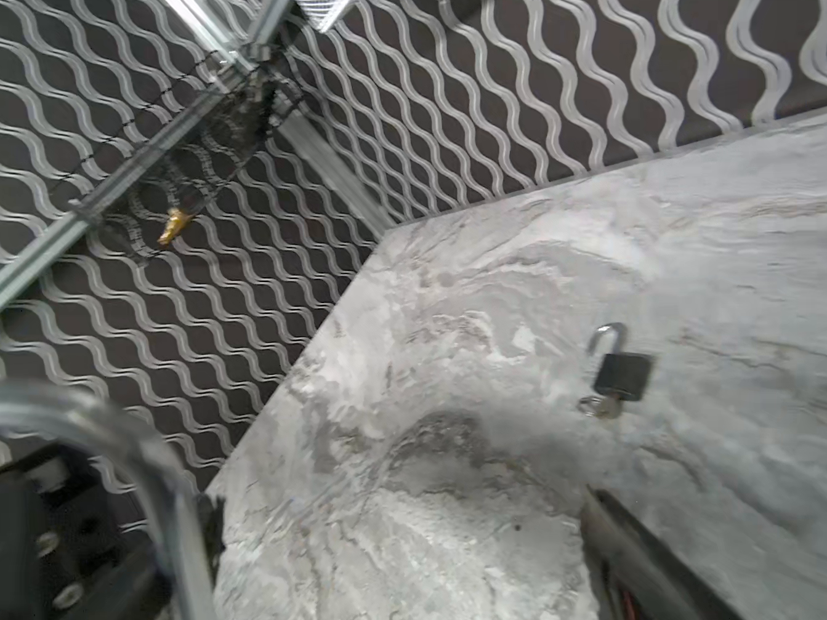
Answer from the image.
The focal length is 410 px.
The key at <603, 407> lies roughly 0.245 m from the fingertips.
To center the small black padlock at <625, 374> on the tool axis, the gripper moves 0.159 m right and 0.097 m down.
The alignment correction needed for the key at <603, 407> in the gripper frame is 0.145 m right and 0.119 m down.
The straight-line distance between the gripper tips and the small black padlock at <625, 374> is 0.250 m.
